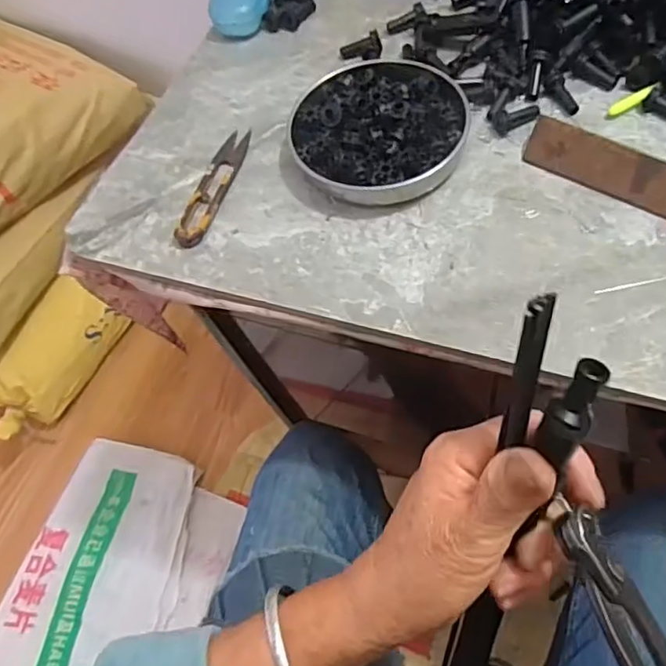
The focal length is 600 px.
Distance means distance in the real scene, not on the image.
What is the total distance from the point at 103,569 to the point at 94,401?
35.7 centimetres

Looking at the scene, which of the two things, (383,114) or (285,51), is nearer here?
(383,114)

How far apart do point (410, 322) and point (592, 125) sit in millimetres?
231

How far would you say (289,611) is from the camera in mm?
284

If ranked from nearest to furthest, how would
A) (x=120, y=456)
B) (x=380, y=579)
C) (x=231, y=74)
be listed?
1. (x=380, y=579)
2. (x=231, y=74)
3. (x=120, y=456)

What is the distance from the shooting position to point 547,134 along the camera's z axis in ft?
1.426

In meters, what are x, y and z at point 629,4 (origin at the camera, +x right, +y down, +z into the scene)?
(0.251, -0.277, 0.464)

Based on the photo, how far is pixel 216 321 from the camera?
2.204 ft

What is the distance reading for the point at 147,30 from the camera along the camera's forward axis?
5.714 feet

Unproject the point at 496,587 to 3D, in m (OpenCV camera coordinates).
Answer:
(0.075, 0.114, 0.267)

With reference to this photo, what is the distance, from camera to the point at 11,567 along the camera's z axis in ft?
4.223

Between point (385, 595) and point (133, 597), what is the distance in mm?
1011

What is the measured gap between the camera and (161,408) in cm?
134.9

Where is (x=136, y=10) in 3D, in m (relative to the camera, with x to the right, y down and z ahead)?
(-0.510, -0.873, 1.692)

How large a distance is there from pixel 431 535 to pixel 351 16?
51.8cm

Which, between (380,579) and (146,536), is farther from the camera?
(146,536)

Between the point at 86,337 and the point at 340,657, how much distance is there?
1159 mm

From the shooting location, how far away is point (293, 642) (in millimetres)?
277

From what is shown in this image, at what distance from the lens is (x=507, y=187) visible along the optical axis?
0.444m

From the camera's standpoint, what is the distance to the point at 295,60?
559 mm

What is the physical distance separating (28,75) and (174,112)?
798 millimetres

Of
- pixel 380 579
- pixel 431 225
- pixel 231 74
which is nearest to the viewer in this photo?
pixel 380 579
